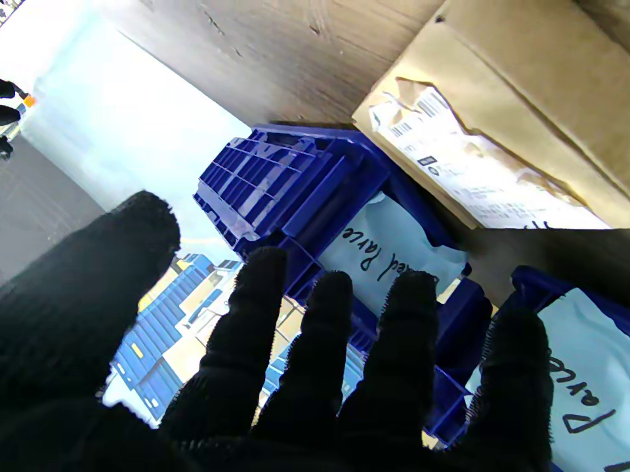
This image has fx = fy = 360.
the box at pixel (543, 124) camera distance	118 millimetres
camera depth of the surface at (206, 172)	488 millimetres
the surface at (561, 338) depth (from camera)	232 millimetres
